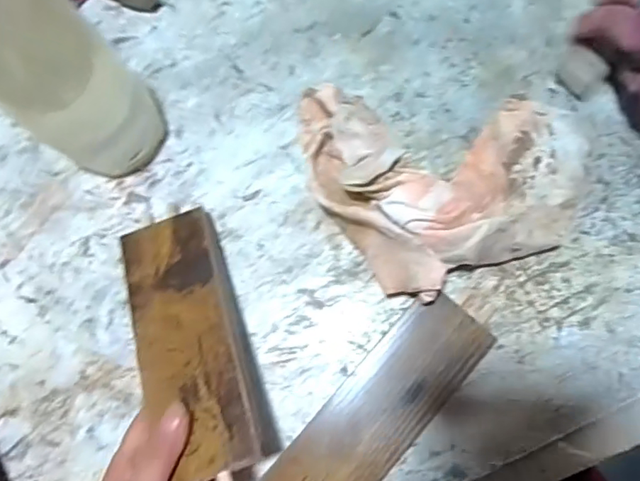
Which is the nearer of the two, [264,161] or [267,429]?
[267,429]

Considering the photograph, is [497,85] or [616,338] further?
[497,85]

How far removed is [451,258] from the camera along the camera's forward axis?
1.164 feet

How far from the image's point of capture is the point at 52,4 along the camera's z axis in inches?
12.02

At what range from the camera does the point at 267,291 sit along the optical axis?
40.5 cm

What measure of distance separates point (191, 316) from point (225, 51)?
21.7 centimetres

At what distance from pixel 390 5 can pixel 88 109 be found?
24.5 centimetres

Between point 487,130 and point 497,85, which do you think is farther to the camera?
point 497,85

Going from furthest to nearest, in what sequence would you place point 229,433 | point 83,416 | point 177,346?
point 83,416 → point 177,346 → point 229,433

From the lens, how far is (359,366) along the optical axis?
0.38 m

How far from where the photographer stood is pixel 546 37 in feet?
1.40

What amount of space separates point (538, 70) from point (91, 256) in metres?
0.38

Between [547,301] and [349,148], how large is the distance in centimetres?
18.7

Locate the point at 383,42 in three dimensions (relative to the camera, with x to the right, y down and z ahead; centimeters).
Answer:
(5.3, -15.8, 43.8)

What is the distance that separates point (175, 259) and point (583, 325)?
0.30m

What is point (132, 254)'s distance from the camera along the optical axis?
39.7cm

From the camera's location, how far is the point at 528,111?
376mm

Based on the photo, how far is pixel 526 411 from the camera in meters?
0.37

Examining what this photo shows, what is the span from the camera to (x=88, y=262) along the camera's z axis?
42.1 centimetres

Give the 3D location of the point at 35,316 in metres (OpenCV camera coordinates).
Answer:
(-0.208, 0.058, 0.418)

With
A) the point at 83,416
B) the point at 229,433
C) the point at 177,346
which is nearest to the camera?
the point at 229,433

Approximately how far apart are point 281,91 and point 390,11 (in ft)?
0.36

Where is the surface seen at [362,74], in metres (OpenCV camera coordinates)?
(0.036, -0.130, 0.433)
